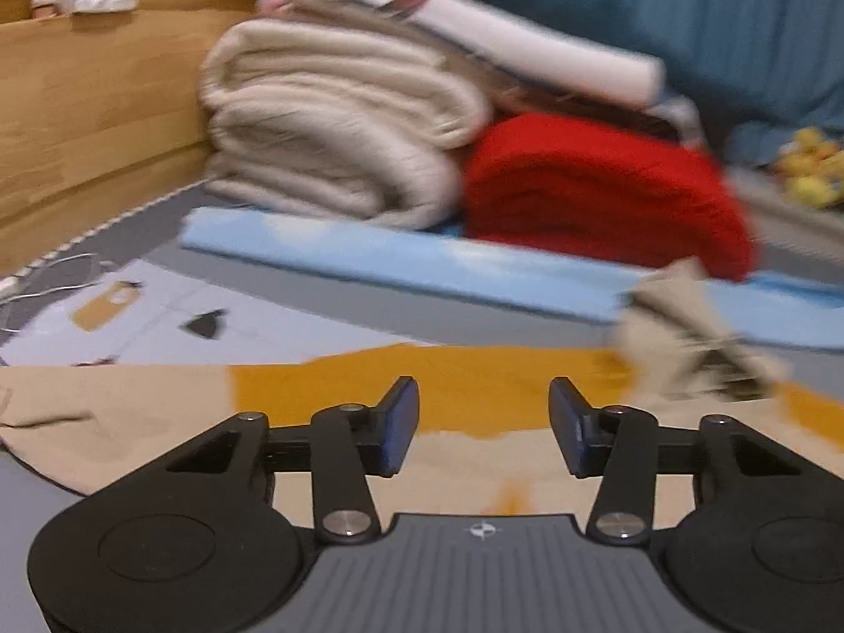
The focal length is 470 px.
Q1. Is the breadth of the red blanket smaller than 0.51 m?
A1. yes

